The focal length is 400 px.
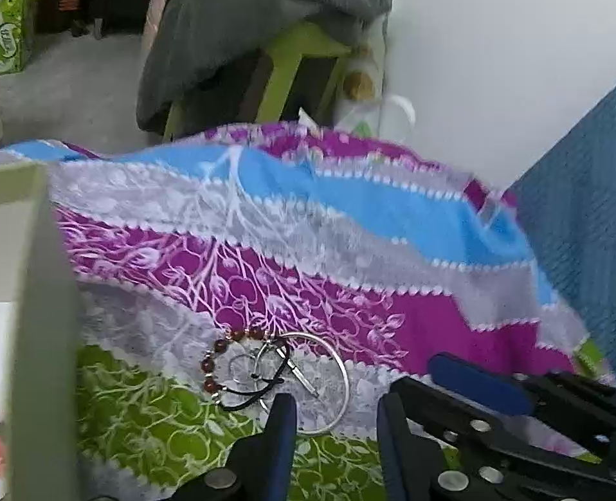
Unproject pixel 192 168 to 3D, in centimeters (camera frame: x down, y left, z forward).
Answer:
(-6.5, 8.9, 29.3)

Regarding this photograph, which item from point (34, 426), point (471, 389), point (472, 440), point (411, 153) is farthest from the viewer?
point (411, 153)

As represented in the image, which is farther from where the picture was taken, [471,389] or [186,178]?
[186,178]

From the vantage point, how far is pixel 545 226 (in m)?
0.39

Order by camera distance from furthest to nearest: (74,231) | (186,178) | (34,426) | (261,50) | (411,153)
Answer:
(261,50)
(411,153)
(186,178)
(74,231)
(34,426)

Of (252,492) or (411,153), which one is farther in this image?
(411,153)

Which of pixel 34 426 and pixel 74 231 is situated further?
pixel 74 231

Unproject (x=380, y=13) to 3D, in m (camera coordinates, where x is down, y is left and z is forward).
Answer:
(-0.393, -0.110, 0.558)

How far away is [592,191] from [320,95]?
59.2 cm

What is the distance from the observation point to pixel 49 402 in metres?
0.12

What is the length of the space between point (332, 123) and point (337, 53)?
175 mm

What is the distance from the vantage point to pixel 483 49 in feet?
1.76

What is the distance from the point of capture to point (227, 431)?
0.19 m

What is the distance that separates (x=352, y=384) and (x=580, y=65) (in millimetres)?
483

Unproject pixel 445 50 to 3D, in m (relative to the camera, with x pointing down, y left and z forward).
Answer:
(-0.369, -0.236, 0.618)

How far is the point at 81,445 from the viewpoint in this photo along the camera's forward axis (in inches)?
5.99

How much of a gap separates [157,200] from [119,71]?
1.09m

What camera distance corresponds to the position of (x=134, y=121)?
0.94m

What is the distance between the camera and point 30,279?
0.356ft

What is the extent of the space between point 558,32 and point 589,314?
383mm

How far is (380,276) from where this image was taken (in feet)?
0.94

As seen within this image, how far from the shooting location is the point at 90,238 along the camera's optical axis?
227 millimetres

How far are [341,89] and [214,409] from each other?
726 mm
